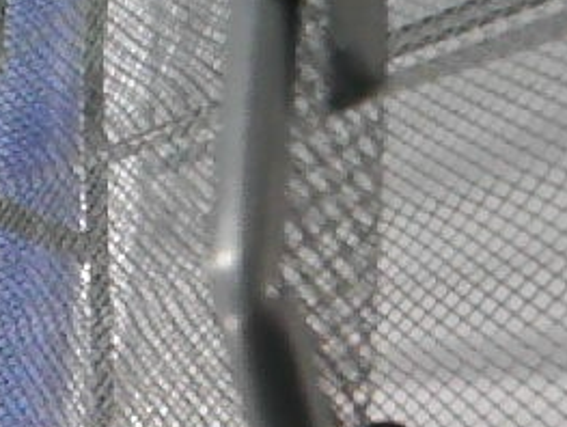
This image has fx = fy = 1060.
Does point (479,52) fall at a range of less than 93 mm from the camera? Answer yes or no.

No.

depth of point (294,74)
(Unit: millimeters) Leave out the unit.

72

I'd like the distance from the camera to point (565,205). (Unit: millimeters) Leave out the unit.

209

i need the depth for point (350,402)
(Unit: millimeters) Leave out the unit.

115

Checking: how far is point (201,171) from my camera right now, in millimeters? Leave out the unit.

257

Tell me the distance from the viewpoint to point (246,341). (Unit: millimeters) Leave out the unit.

73

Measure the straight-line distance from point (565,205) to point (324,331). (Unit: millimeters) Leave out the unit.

139

